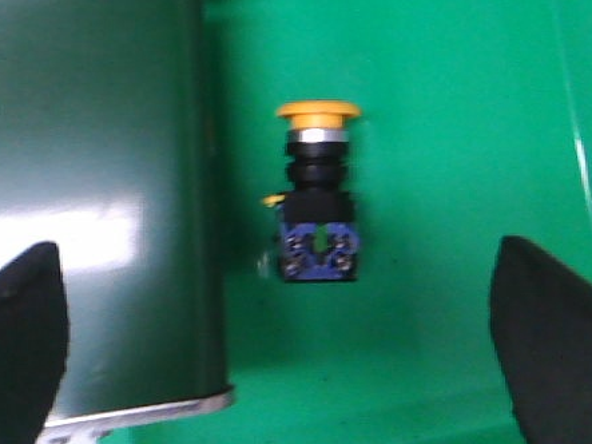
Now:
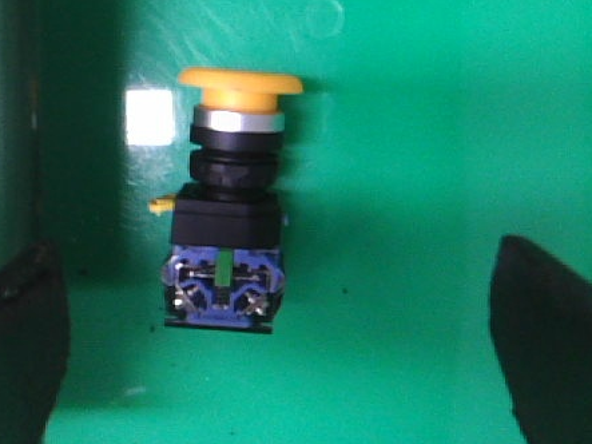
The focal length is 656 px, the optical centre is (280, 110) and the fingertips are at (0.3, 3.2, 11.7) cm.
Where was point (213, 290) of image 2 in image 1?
[314, 255]
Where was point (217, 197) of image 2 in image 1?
[310, 189]
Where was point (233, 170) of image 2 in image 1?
[321, 168]
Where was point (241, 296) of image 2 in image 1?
[333, 258]
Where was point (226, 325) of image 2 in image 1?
[326, 278]
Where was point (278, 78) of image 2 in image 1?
[345, 104]
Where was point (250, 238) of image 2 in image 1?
[337, 214]
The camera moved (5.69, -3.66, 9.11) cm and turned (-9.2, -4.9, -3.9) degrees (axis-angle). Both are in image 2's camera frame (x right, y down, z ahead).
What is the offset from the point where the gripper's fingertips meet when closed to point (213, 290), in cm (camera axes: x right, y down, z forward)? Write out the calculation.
Match in image 1: (314, 255)
Lens distortion: small
Corrected for the turn = (314, 255) rotated by (9.2, 4.9, 3.9) degrees = (363, 152)
Disparity in x = 363 − 213 = 150 px
Pixels from centre = 363 − 280 = 83 px
Depth = (focal length × move right − pixels from centre × move ahead) ÷ disparity = (656 × 5.69 − 83 × 9.11) ÷ 150 = (3732.64 − 756.13) ÷ 150 = 2976.51 ÷ 150 = 19.8 cm
Right of the camera = (x − centre x) × depth ÷ focal length = (213 − 280) × 19.8 ÷ 656 = -2.0 cm
Down from the camera = (y − centre y) × depth ÷ focal length = (290 − 110) × 19.8 ÷ 656 = 5.4 cm
Offset = (right, down, depth) − fingertips = (-2.0, 5.4, 19.8) − (0.3, 3.2, 11.7) = (-2.3, 2.2, 8.1) cm
If I closed now, would that point be between the fingertips? no
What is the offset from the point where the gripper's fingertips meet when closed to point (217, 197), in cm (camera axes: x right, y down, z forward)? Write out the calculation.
Match in image 1: (310, 189)
Lens distortion: small
Corrected for the turn = (310, 189) rotated by (9.2, 4.9, 3.9) degrees = (364, 87)
Disparity in x = 364 − 217 = 147 px
Pixels from centre = 364 − 280 = 84 px
Depth = (focal length × move right − pixels from centre × move ahead) ÷ disparity = (656 × 5.69 − 84 × 9.11) ÷ 147 = (3732.64 − 765.24) ÷ 147 = 2967.4 ÷ 147 = 20.2 cm
Right of the camera = (x − centre x) × depth ÷ focal length = (217 − 280) × 20.2 ÷ 656 = -1.9 cm
Down from the camera = (y − centre y) × depth ÷ focal length = (197 − 110) × 20.2 ÷ 656 = 2.7 cm
Offset = (right, down, depth) − fingertips = (-1.9, 2.7, 20.2) − (0.3, 3.2, 11.7) = (-2.2, -0.5, 8.5) cm
If I closed now, would that point be between the fingertips? no
